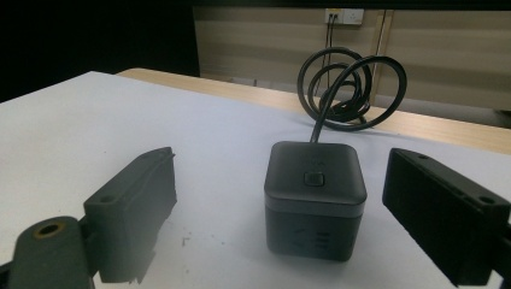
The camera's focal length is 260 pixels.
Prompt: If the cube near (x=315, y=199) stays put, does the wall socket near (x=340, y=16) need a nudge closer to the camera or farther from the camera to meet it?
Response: closer

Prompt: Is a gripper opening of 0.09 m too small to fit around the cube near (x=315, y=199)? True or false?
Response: false

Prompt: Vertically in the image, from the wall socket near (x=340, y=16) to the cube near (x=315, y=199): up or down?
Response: down

